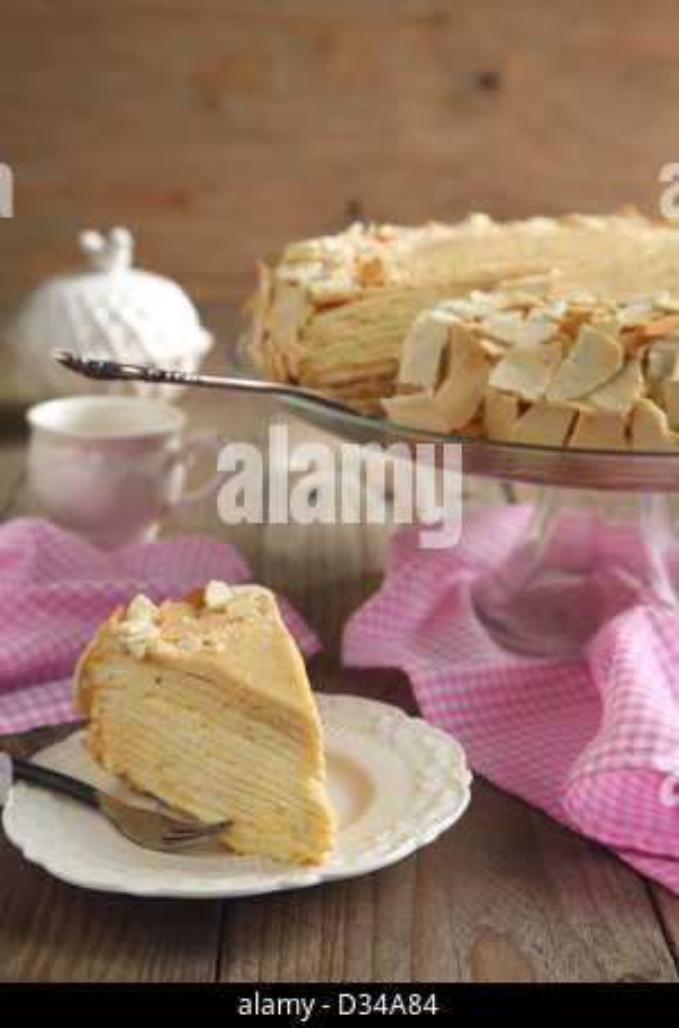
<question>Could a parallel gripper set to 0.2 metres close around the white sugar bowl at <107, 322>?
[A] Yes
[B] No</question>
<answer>[A] Yes</answer>
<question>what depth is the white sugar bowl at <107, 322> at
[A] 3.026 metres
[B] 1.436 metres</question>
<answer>[B] 1.436 metres</answer>
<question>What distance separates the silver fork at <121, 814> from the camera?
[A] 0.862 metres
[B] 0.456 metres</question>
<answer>[A] 0.862 metres</answer>
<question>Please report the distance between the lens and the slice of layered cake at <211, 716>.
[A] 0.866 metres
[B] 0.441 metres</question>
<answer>[A] 0.866 metres</answer>
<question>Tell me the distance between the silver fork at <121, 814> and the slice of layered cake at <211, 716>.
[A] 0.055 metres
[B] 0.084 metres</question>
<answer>[A] 0.055 metres</answer>
